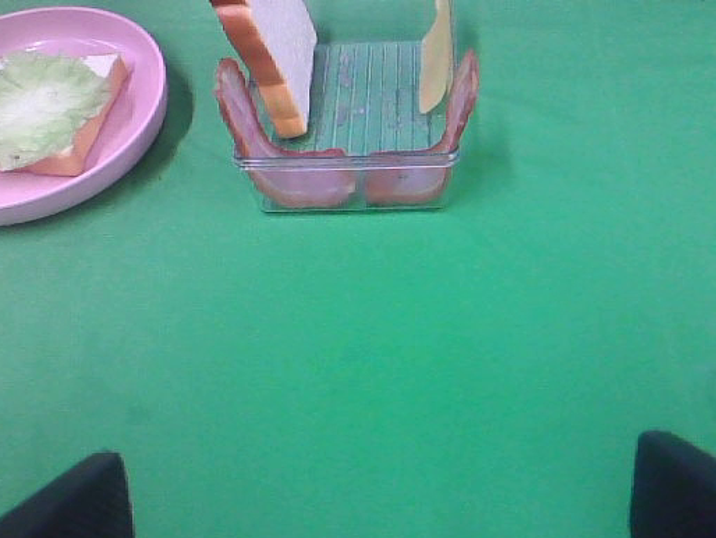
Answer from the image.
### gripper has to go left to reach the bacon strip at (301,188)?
yes

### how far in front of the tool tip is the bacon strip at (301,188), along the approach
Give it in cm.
31.7 cm

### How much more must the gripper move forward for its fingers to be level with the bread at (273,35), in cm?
36.4 cm

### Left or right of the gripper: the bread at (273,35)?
left

